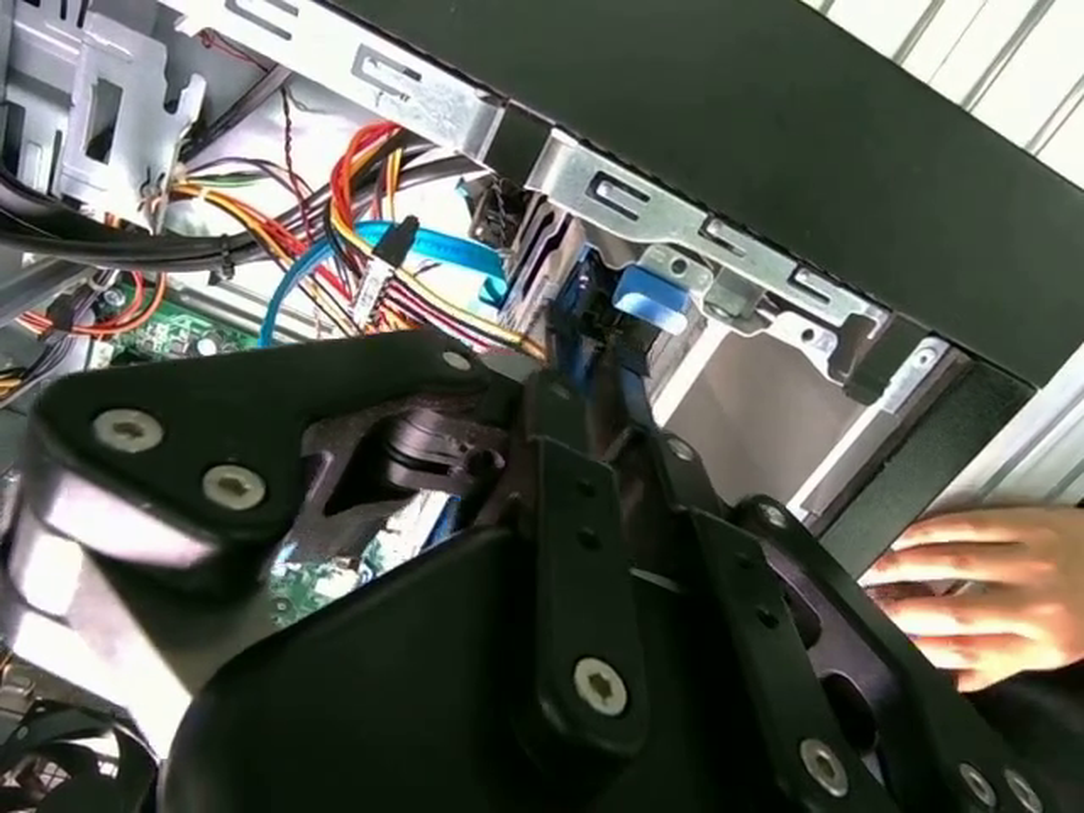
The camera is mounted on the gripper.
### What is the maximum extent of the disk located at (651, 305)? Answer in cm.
The length of the disk located at (651, 305) is about 1.7 centimetres.

